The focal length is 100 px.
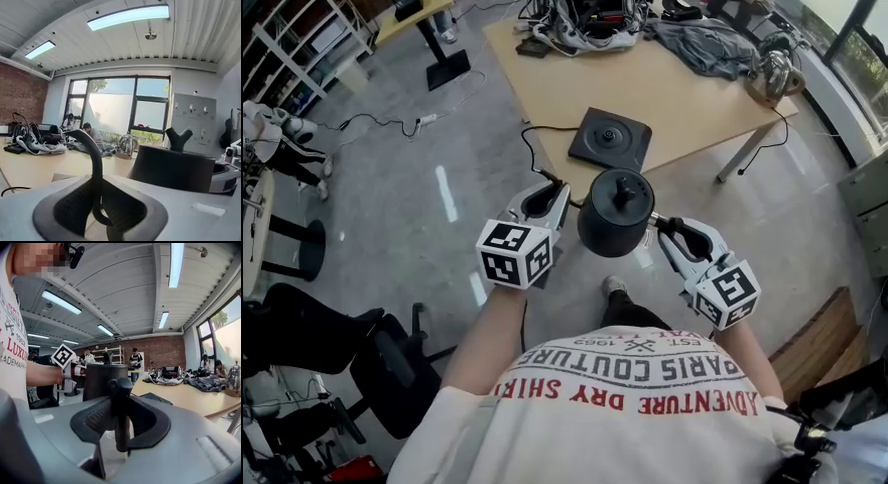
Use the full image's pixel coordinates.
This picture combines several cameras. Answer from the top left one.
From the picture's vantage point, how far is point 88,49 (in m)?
2.357

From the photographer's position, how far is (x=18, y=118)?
8.407 feet

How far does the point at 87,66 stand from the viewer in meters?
3.084

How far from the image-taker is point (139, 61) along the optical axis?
262.7cm

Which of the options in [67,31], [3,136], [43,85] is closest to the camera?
[67,31]

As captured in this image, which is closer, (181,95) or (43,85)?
(181,95)

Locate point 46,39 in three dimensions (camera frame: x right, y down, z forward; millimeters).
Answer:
(-1681, -2053, 1778)

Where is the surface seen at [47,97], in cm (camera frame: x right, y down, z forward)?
(-294.9, -101.5, 357.0)

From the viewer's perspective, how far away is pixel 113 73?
10.118 feet

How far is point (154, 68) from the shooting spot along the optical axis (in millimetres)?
2605

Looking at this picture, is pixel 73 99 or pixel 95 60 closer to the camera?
pixel 95 60

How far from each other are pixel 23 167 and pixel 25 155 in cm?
14.8

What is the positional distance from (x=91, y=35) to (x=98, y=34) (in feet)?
0.567

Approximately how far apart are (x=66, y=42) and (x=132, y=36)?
157.8 centimetres

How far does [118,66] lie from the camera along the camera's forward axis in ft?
9.143

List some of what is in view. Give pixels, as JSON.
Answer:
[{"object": "thin curved strip", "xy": [95, 165]}]

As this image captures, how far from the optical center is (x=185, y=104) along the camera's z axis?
195.6cm

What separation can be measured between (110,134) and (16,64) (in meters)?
3.809
